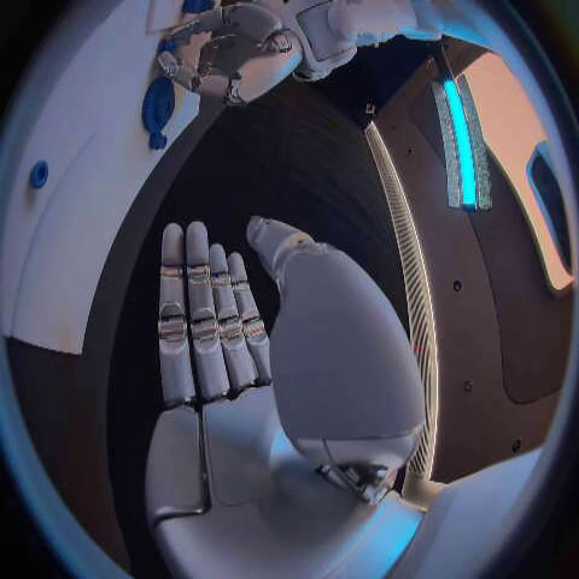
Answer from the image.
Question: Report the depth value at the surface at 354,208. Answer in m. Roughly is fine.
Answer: 1.17 m

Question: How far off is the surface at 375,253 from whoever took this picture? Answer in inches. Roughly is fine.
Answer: 47 in

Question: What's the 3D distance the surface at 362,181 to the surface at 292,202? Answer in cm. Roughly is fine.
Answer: 104 cm

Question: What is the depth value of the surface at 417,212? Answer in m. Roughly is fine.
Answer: 1.30 m

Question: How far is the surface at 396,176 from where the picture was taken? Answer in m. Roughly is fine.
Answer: 1.55 m

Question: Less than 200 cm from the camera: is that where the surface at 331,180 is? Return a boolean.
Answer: True

